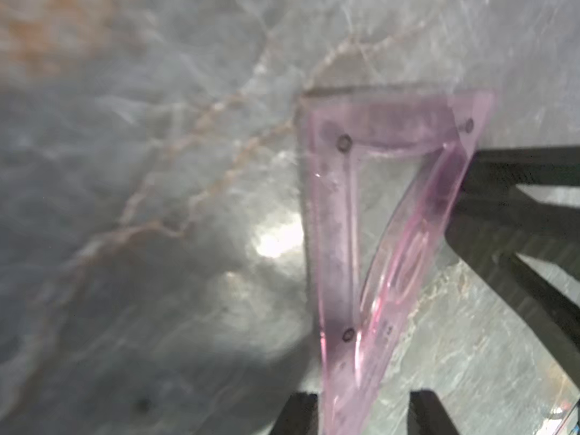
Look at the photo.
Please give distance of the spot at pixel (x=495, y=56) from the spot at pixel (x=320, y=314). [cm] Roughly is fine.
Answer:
9 centimetres
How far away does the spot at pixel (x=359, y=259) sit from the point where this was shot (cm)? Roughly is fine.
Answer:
10 centimetres
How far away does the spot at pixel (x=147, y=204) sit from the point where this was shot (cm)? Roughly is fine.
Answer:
7 centimetres
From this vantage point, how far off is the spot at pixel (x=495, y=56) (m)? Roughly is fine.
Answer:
0.10 metres
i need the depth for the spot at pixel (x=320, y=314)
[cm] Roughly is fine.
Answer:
10 centimetres
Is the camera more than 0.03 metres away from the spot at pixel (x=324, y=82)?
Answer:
yes
